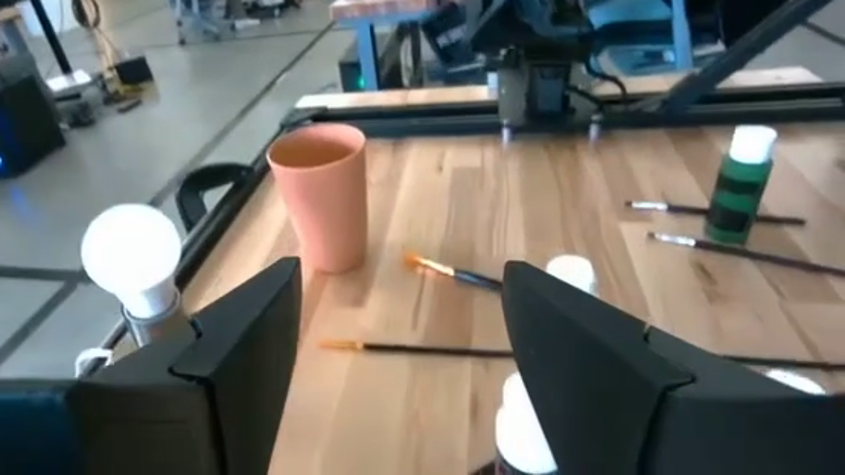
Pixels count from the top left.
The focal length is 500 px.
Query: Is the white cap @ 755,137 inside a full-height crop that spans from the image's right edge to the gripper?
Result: Yes
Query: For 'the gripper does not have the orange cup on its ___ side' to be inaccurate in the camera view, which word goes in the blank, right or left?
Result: Left
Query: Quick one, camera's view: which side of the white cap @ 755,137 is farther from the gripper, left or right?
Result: Right
